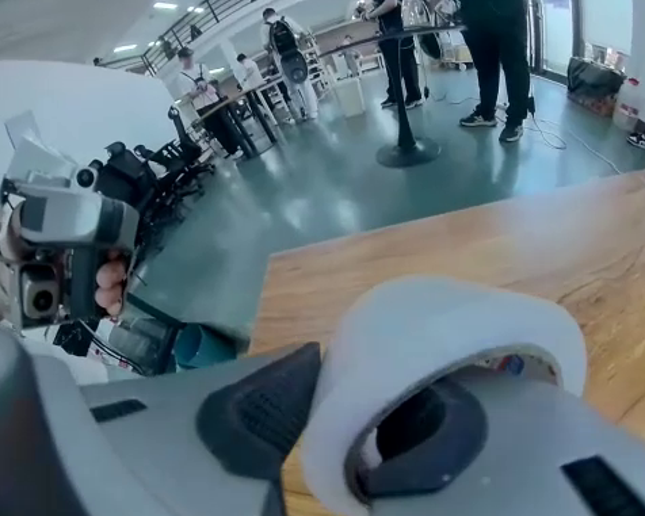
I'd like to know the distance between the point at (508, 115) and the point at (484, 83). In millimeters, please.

269 millimeters

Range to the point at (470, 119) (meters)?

1.059 meters

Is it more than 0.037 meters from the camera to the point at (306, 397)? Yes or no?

yes

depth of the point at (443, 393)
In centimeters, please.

5.7 centimeters

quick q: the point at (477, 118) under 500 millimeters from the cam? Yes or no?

no

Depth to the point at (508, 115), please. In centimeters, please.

82.2 centimeters

